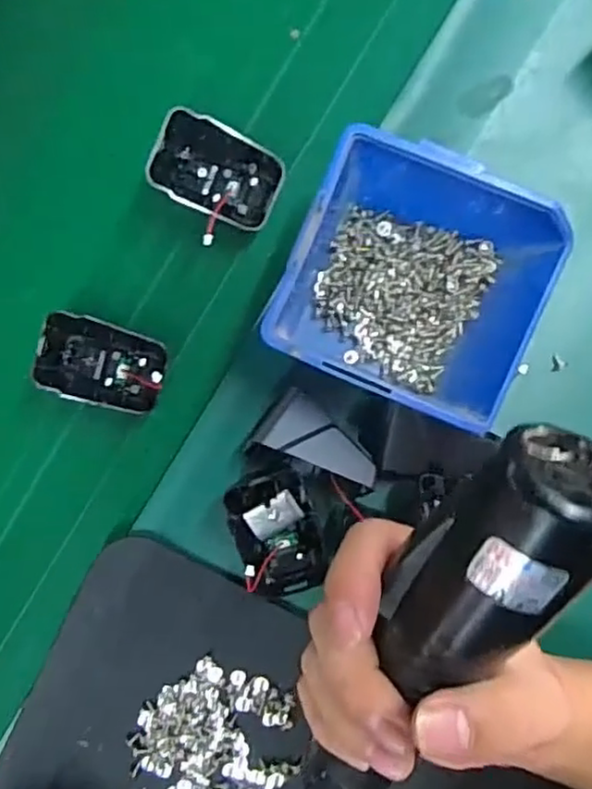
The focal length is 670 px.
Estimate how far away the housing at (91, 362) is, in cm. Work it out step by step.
Endpoints: (37, 347), (164, 379)
Actual span ≈ 7.4 cm
Span in pixels = √((164 - 37)² + (379 - 347)²) = 131 px
Distance = focal length · actual span / span in pixels = 670 · 7.4 / 131 = 37.8 cm
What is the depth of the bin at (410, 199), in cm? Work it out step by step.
Endpoints: (303, 222), (536, 326)
Actual span ≈ 13.0 cm
Span in pixels = √((536 - 303)² + (326 - 222)²) = 255 px
Distance = focal length · actual span / span in pixels = 670 · 13.0 / 255 = 34.2 cm
